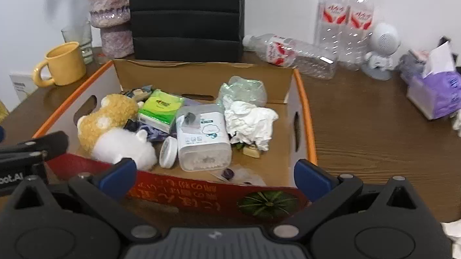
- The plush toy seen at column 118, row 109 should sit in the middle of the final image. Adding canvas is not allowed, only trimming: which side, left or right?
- Right
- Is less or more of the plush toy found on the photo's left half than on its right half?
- More
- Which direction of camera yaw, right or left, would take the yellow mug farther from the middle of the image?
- Right
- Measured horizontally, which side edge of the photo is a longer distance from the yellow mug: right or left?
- Right
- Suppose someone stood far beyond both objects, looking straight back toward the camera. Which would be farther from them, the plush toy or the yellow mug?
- The plush toy
